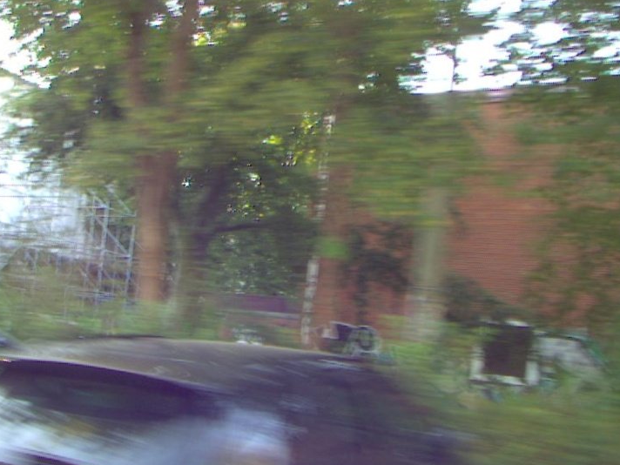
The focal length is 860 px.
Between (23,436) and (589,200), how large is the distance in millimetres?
5658

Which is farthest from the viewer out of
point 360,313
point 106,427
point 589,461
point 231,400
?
point 360,313

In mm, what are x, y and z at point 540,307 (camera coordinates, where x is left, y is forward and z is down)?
(-4678, 19185, 1585)

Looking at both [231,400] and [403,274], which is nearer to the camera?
[231,400]

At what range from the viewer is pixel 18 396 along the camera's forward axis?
9.54 ft

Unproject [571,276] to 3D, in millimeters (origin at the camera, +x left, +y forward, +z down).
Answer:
(-6353, 23249, 1162)

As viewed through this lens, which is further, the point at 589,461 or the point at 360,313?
the point at 360,313

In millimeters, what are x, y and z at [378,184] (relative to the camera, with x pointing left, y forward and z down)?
(-556, 7839, -381)

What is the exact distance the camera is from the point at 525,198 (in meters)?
7.59

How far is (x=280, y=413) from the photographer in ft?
10.1

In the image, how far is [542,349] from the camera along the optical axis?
75.8ft

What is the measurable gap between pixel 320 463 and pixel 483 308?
17497mm

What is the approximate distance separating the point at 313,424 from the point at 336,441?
214 mm

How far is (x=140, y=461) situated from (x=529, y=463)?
5.21 m

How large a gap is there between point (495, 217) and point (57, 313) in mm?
16805

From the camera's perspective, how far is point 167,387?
2771mm

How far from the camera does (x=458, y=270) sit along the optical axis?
24.2 m

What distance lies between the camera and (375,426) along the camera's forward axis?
396cm

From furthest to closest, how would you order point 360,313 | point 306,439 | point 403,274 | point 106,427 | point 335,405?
1. point 360,313
2. point 403,274
3. point 335,405
4. point 306,439
5. point 106,427

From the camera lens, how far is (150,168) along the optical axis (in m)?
9.79

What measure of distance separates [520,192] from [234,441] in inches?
210

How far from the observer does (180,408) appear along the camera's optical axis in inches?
111

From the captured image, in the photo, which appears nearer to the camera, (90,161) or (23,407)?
(23,407)
